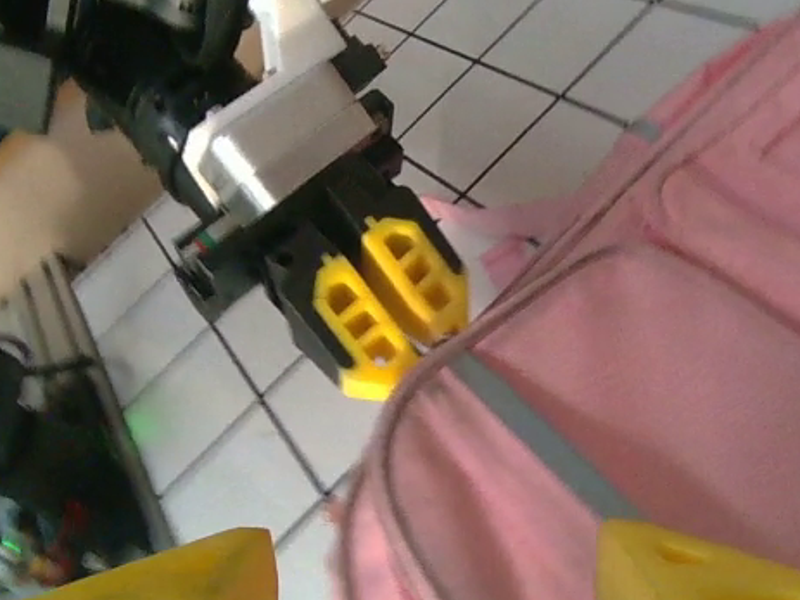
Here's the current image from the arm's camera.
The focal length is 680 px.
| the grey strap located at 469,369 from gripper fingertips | 15 cm. |
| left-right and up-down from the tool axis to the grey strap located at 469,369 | 2 cm to the right, then 5 cm down. |
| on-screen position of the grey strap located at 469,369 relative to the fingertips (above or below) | Above. |
